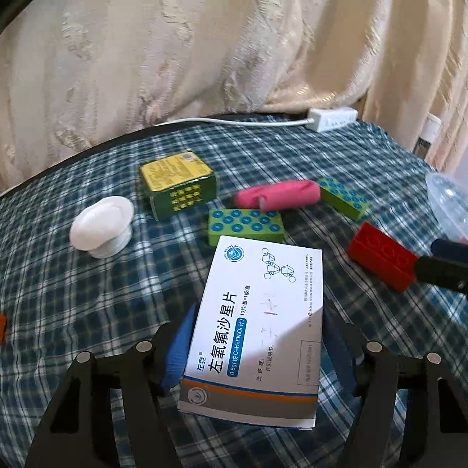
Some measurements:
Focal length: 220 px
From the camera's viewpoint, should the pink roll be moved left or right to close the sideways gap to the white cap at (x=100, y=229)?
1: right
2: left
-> 2
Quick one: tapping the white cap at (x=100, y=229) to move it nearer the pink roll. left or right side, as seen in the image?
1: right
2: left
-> 2
